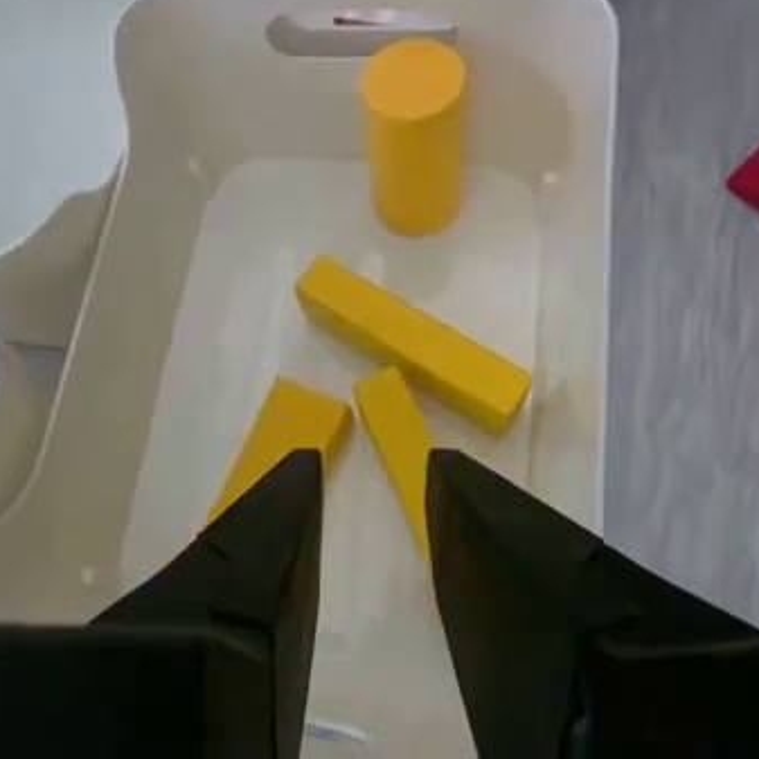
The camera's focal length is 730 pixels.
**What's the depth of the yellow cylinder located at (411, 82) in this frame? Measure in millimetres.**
205mm

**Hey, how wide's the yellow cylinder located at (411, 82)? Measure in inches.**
1.1in

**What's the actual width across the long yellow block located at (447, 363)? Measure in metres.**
0.018m

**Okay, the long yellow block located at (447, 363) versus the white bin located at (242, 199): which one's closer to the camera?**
The long yellow block

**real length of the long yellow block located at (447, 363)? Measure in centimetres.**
7.7cm

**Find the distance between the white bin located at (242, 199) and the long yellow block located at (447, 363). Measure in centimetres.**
10.6cm

